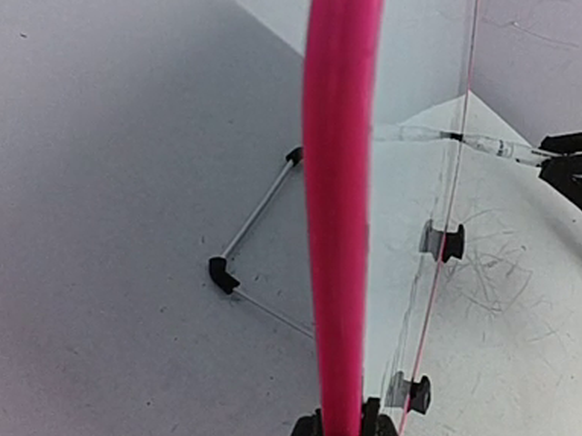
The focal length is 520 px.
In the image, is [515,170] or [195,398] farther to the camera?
[515,170]

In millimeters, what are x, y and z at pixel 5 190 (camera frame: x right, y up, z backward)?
(-185, 14, -300)

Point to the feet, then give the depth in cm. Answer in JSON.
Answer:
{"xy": [453, 243], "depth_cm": 46.5}

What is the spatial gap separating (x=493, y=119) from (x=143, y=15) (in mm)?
485

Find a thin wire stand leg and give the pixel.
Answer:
(256, 216)

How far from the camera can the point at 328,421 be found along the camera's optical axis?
79mm

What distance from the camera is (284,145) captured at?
0.445 meters

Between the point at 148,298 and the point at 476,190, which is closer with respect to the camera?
the point at 148,298

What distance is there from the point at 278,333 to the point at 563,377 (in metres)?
0.289

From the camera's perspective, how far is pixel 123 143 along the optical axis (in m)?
0.367

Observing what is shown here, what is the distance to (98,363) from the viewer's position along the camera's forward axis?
27.3 cm

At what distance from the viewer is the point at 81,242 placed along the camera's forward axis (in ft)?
1.013

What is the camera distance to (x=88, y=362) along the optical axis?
0.271m

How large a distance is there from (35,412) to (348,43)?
26.9 cm

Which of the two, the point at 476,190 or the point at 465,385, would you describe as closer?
the point at 465,385

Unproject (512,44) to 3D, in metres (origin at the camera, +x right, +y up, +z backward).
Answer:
(0.308, 0.240, -0.647)

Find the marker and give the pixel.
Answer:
(483, 145)

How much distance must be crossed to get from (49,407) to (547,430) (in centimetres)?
38.0

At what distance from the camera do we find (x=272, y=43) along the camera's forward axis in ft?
1.735

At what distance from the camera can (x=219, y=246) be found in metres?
0.356
